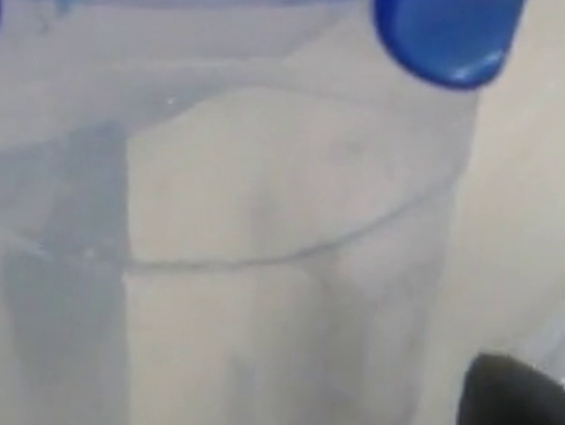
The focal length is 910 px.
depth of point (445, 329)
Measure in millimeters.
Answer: I'd say 323 millimeters.
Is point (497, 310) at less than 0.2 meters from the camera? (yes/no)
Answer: no
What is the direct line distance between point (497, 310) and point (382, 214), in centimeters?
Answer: About 6.1 centimeters, straight-line.
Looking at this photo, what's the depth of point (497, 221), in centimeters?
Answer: Roughly 39.9 centimeters from the viewpoint.
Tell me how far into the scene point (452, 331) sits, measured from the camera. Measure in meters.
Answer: The depth is 0.322 meters.
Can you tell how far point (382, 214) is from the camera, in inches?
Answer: 14.6 inches from the camera.
